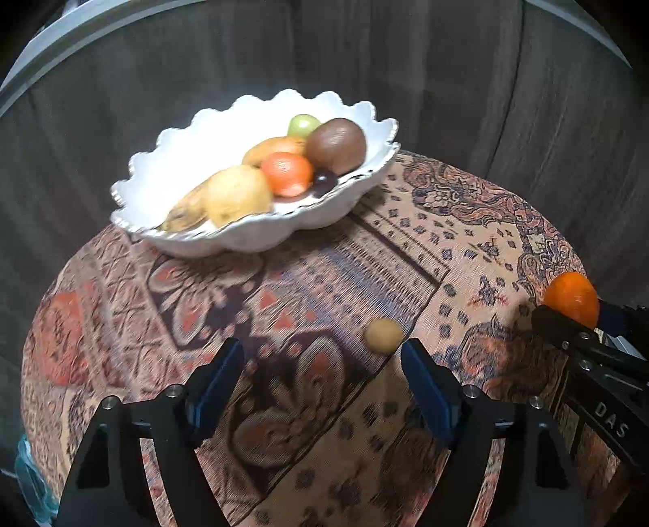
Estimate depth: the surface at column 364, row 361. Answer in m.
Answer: About 0.145 m
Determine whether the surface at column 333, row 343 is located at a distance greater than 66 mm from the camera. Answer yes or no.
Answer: Yes
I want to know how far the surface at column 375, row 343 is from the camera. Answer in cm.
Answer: About 13.9 cm
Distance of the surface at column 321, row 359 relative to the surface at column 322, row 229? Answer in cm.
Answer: About 11.1 cm
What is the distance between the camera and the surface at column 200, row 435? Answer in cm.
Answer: About 6.3 cm
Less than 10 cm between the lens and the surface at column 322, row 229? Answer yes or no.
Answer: No
